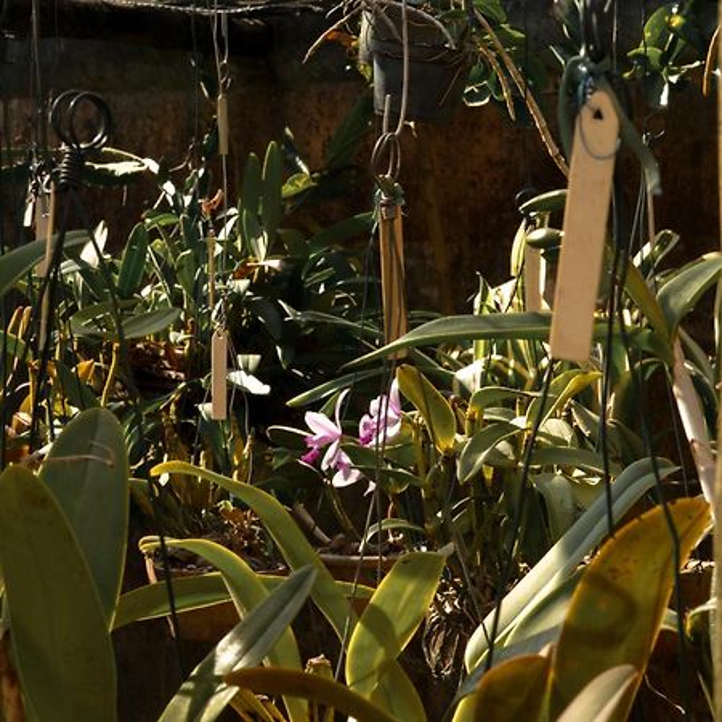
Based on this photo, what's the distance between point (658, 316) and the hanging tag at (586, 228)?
0.37 metres or so.

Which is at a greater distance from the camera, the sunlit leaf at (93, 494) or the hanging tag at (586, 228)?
The sunlit leaf, by depth.

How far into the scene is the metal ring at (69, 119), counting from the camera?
1.40 metres, roughly.

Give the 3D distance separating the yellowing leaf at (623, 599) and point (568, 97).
That's roughly 0.26 metres.

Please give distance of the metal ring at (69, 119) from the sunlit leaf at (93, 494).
approx 0.22 metres

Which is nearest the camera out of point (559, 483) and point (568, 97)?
It's point (568, 97).

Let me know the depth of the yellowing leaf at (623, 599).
1.23 metres from the camera.

